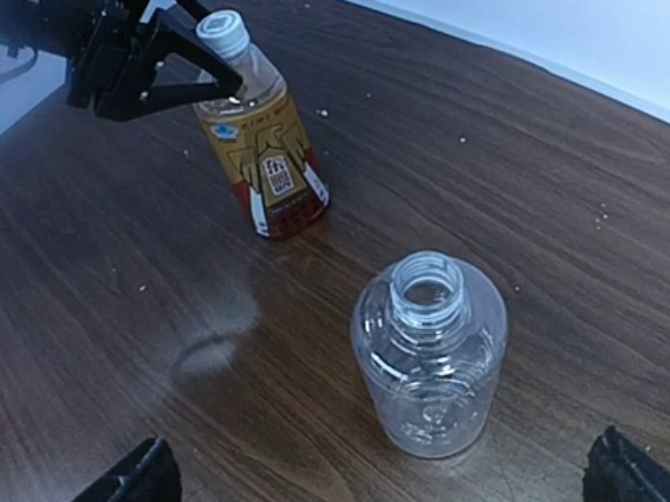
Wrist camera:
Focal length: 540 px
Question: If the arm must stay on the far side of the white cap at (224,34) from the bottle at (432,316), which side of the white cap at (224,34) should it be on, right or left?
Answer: Left

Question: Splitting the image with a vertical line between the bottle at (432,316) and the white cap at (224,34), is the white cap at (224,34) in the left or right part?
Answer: Left

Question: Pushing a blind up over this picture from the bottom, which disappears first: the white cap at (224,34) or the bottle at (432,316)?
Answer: The bottle

